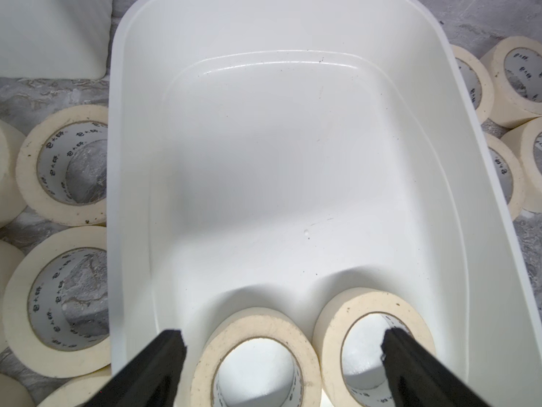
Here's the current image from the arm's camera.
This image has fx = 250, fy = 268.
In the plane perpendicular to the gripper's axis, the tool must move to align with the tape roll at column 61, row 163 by 23 centimetres to the left and 1 centimetre up.
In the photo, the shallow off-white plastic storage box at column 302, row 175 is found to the right of the gripper.
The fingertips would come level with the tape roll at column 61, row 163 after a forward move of 18 centimetres.
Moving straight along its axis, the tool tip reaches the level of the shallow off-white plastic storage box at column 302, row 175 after 22 centimetres.
